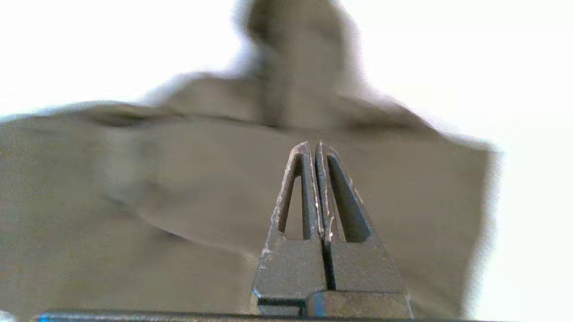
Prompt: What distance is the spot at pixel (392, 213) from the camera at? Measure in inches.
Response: 13.2 in

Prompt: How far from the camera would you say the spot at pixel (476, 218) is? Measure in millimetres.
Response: 347 mm

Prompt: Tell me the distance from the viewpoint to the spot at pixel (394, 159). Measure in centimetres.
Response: 34.2 cm

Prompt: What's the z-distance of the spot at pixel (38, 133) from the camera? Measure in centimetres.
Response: 34.9 cm

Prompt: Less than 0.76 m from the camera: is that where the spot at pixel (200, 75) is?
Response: Yes

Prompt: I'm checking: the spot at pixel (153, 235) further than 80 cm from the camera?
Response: No

